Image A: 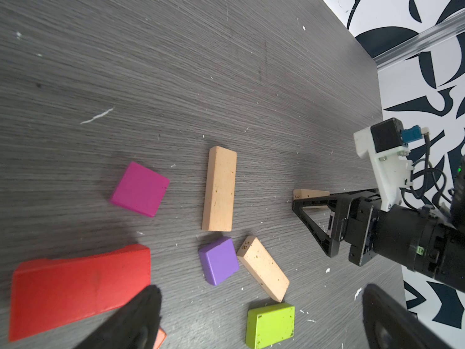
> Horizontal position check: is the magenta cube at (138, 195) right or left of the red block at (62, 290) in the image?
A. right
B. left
A.
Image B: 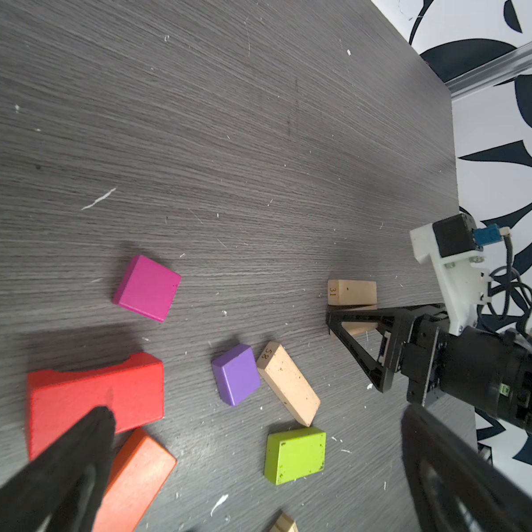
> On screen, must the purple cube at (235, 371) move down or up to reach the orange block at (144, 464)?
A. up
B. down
B.
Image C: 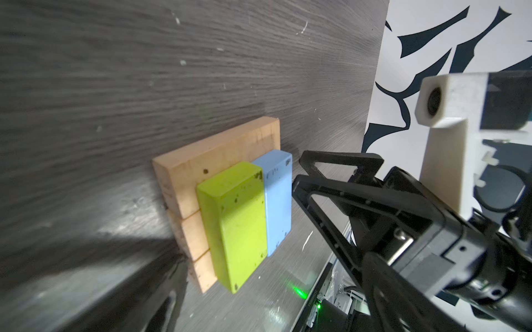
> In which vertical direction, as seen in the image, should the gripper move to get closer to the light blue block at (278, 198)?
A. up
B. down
A.
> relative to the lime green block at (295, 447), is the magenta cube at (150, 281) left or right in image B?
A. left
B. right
A.
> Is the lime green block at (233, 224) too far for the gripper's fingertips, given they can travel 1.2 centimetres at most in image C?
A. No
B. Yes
B.
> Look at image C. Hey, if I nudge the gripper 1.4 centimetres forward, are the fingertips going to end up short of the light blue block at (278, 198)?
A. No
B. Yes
B.
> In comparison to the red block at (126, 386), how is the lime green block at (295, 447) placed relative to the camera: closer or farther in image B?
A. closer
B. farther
B.
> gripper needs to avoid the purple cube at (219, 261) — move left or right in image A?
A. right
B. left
A.
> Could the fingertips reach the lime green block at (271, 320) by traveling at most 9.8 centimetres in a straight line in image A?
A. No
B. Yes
A.
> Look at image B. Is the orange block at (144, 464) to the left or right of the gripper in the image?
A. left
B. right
A.
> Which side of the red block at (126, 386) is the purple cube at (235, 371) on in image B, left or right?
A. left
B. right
B.
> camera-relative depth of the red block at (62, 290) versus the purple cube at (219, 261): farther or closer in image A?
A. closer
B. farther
A.
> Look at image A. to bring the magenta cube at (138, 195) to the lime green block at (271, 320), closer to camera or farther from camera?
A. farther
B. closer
A.
